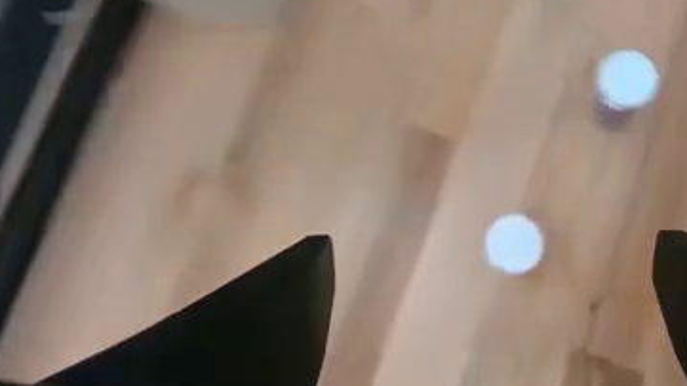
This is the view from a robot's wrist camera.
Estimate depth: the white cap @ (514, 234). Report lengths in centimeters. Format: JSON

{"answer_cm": 27.5}

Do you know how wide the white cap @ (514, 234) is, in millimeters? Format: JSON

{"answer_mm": 25}

